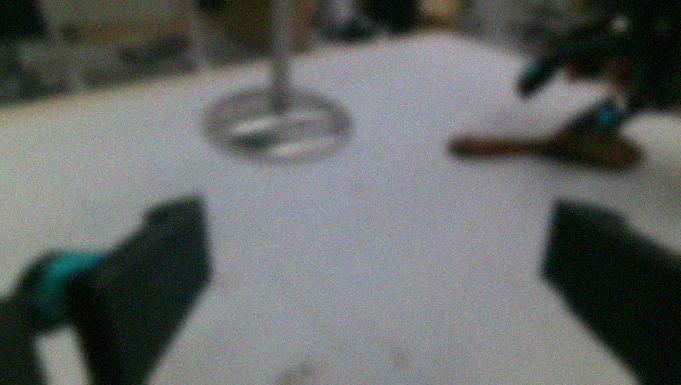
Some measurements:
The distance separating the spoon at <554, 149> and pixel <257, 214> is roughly 0.31m.
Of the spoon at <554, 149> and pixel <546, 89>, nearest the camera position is the spoon at <554, 149>.
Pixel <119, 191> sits 0.25m from the camera.
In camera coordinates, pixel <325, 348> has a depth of 0.18m.
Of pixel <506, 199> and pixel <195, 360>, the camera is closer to pixel <195, 360>.
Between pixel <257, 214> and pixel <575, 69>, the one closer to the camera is pixel <257, 214>.
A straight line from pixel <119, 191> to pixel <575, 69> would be 0.43m long.
